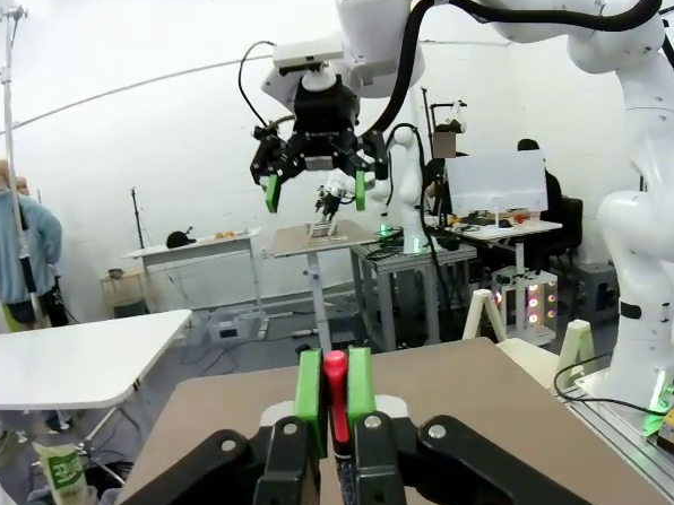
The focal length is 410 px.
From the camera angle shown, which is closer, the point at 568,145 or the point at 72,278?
the point at 568,145

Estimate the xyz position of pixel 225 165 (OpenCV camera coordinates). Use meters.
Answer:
(-1.132, -0.892, 4.021)

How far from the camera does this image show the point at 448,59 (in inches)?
155.84

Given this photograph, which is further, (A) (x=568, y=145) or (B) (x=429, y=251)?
(A) (x=568, y=145)

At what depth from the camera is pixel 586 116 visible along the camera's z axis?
3001mm

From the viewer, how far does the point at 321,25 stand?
3.90 m

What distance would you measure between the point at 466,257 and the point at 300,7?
3.22 meters

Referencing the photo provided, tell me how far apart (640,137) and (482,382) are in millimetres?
487

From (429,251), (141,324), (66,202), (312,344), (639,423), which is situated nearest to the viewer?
(639,423)

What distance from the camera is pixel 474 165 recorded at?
8.377ft

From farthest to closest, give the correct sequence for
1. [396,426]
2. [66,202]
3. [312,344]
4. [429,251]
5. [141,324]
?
[66,202] > [312,344] > [429,251] > [141,324] > [396,426]

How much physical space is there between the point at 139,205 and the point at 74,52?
2.00 metres

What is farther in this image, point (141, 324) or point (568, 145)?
point (568, 145)

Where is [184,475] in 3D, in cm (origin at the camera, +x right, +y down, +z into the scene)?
(-4.0, 5.8, 9.2)

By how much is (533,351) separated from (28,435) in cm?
282.5

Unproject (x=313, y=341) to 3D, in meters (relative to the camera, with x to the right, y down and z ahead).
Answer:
(-0.195, 0.752, 3.403)

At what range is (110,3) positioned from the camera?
3.50 metres

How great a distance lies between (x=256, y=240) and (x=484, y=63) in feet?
10.31

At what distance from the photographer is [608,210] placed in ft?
2.06

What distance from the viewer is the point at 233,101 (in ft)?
12.90

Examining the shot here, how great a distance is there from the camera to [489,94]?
4.07m

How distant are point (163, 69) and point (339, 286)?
3.00 metres

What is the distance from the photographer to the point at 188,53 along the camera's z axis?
12.380ft
